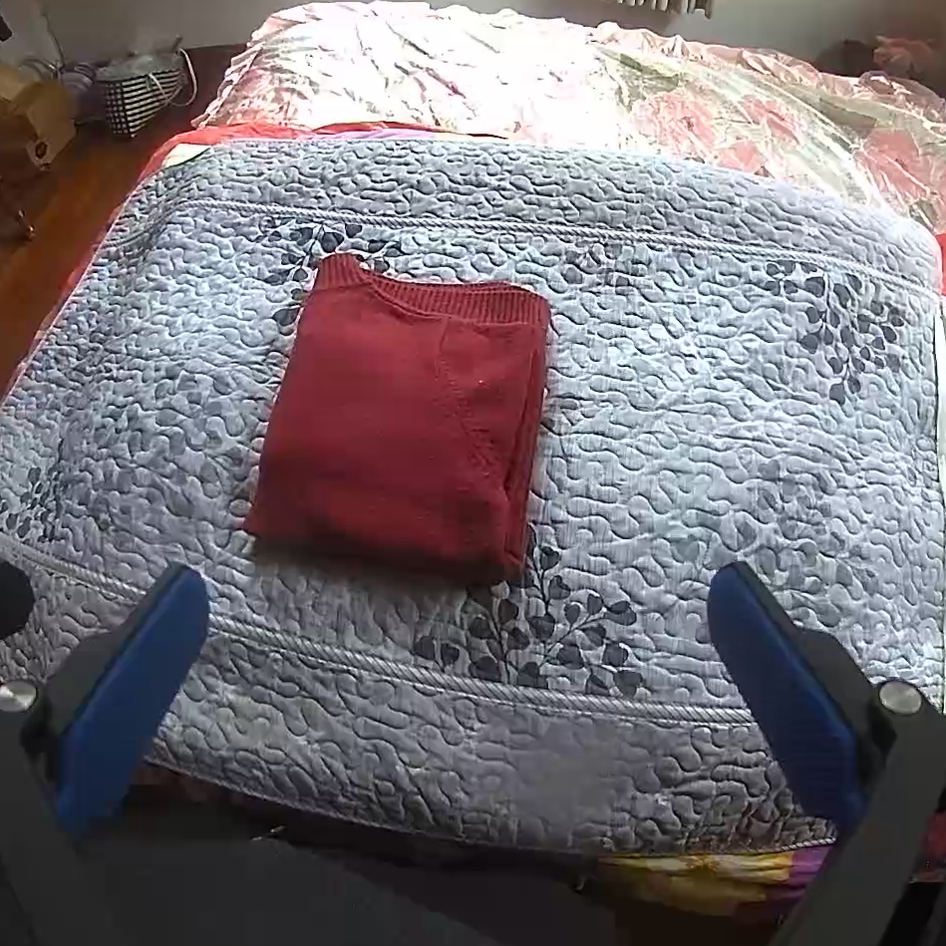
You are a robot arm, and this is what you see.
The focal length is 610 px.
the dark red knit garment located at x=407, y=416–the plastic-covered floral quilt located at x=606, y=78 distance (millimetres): 1078
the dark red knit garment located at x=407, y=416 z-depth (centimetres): 53
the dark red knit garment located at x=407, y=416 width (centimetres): 24
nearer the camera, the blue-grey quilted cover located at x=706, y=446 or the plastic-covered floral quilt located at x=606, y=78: blue-grey quilted cover
